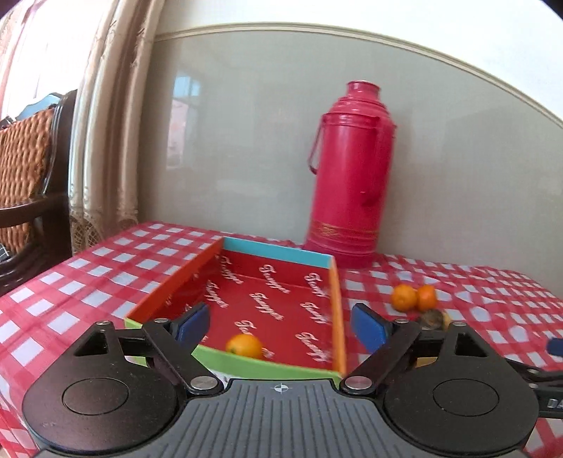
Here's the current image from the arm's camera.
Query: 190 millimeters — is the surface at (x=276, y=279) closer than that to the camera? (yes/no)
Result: no
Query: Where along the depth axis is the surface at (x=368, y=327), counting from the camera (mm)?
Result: 120 millimeters
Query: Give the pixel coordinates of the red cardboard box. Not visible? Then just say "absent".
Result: (x=338, y=310)
